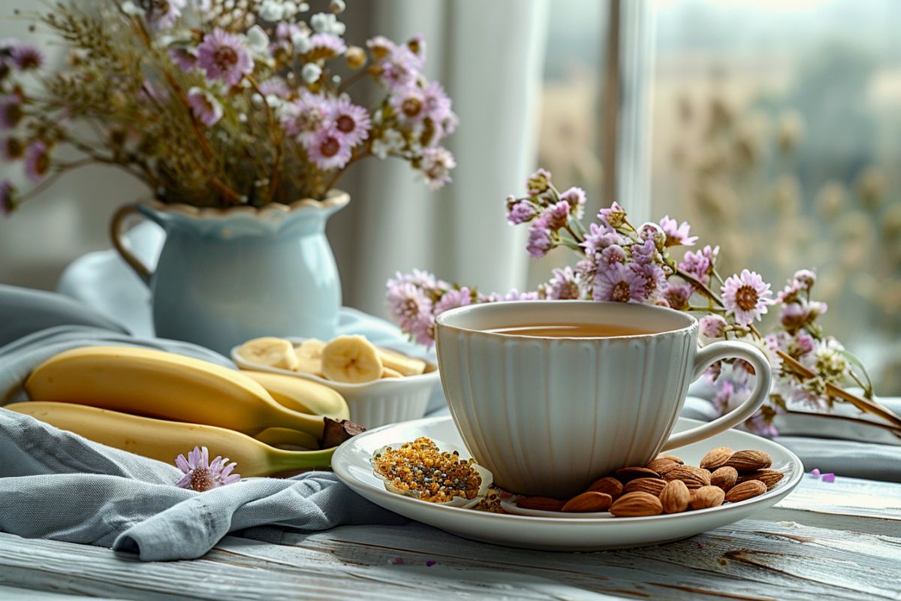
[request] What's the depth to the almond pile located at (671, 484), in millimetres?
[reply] Estimated at 569 millimetres.
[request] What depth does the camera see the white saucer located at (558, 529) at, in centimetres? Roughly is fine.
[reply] Close to 54 centimetres.
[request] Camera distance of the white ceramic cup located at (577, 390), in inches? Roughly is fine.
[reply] About 23 inches.
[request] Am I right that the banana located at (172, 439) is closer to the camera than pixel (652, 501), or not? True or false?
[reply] False.
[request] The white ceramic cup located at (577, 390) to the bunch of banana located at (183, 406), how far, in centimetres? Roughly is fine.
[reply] Around 20 centimetres, point to point.
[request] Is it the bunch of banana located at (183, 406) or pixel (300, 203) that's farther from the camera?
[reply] Pixel (300, 203) is the farther one.
